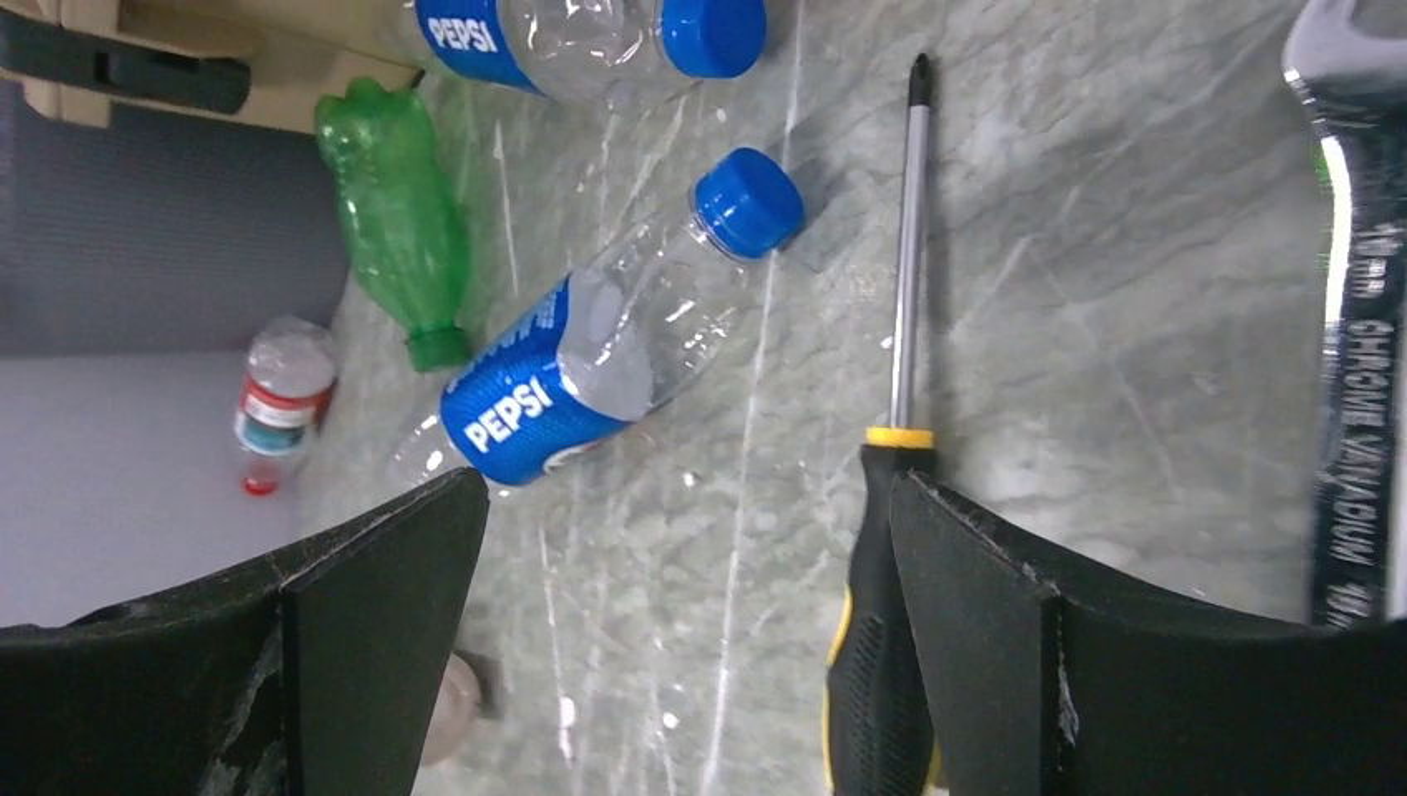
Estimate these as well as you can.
Operator: Treating the image as a 2D array with row 0 at the bottom, is the translucent green plastic bottle at (402,223) in a lower-numbered row than the red-white labelled bottle at (291,364)?
Robot: No
Operator: First claim: the blue cap at (749,208) is not nearer the camera than the translucent green plastic bottle at (402,223). Second claim: the translucent green plastic bottle at (402,223) is not nearer the camera than the blue cap at (749,208). Which is accurate, the second claim or the first claim?
Robot: The second claim
Operator: Claim one: the blue cap at (749,208) is bigger than the translucent green plastic bottle at (402,223). Claim two: the translucent green plastic bottle at (402,223) is bigger than the blue cap at (749,208). Which claim is false, claim one or claim two?
Robot: Claim one
Operator: If the camera were pointing due south, would the blue cap at (749,208) be west or east of the translucent green plastic bottle at (402,223)?
Robot: West
Operator: Sorting items by how far they are from the camera, farthest first, does the red-white labelled bottle at (291,364) come after the translucent green plastic bottle at (402,223)?
Robot: No
Operator: To have a horizontal scan of the image reach the translucent green plastic bottle at (402,223) before the blue cap at (749,208), should it begin at the left or right edge?
Robot: Left
